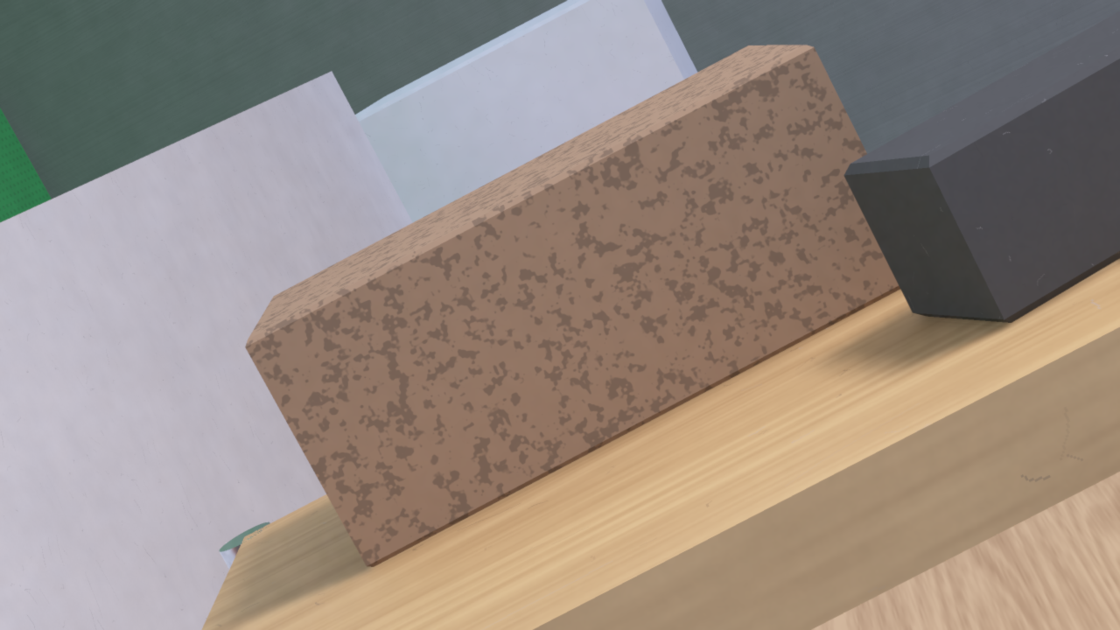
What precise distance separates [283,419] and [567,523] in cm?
107.0

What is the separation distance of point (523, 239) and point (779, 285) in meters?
0.040

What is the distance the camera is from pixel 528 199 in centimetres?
31.3

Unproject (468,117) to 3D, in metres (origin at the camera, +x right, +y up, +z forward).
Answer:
(-0.093, 0.200, 2.112)

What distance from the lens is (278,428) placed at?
1.322 m

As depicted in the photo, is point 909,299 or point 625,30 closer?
point 909,299

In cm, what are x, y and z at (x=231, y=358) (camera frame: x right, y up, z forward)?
(-20.5, -2.7, 129.9)

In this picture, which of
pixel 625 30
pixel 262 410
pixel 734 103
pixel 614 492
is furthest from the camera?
pixel 625 30

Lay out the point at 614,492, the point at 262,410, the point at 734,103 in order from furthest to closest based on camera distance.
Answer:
the point at 262,410 → the point at 734,103 → the point at 614,492

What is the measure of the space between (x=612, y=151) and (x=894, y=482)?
87 mm

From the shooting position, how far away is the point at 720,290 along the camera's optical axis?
1.040ft

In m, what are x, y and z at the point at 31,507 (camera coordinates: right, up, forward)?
(-0.235, -0.085, 0.924)

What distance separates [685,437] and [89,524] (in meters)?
0.721

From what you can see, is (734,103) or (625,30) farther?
(625,30)

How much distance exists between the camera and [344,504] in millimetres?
317

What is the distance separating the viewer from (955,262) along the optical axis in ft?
0.895

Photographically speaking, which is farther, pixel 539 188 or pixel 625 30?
pixel 625 30

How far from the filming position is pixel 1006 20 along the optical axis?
378.8cm

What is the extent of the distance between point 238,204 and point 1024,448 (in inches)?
50.11

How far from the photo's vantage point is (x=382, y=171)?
2034 millimetres

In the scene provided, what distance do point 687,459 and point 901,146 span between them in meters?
0.052

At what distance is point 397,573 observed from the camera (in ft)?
1.010

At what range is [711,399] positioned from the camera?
313 mm
